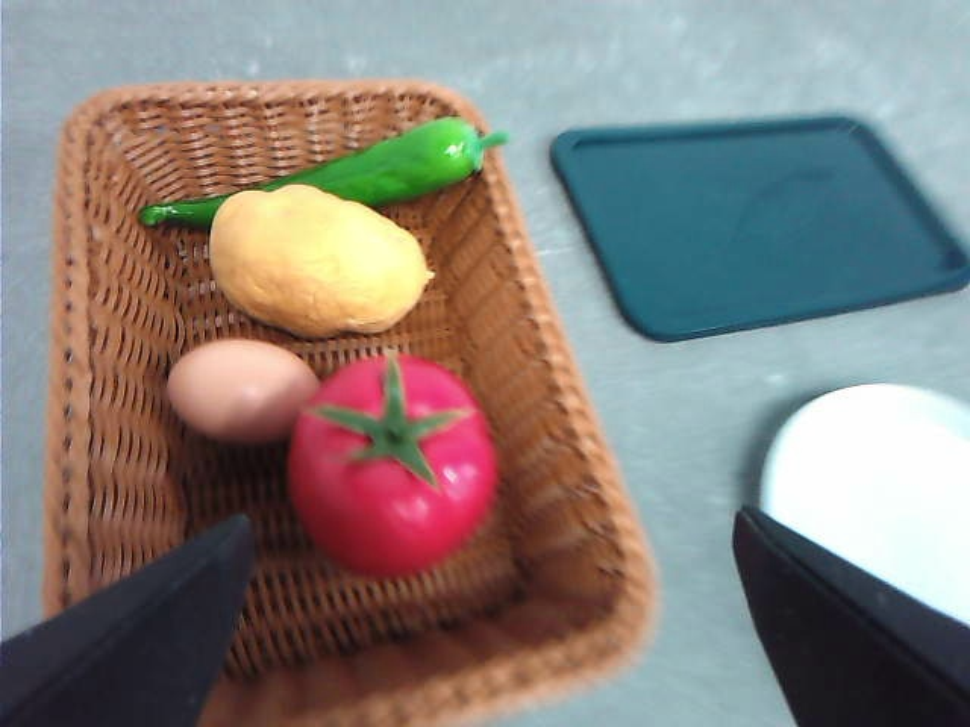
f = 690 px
Centering the tool tip on the wicker basket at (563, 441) calls for a sideways translation of 26 millimetres right.
The off-center distance of the pale egg from the gripper centerline is 103 millimetres left.
The gripper's remaining advance to be level with the green chili pepper is 244 millimetres.
Moving straight along its axis, the tool tip reaches the level of the pale egg after 148 millimetres.
The camera is separated from the wicker basket by 281 millimetres.
Seen from the wrist camera, the green chili pepper sits off the gripper axis vertically, at 40 millimetres up.
Expressed in the hand's own frame, the displacement to the yellow-orange fruit is 77 millimetres left, 12 millimetres up and 180 millimetres forward.
In the gripper's forward direction, the gap from the tips to the tomato measures 102 millimetres.
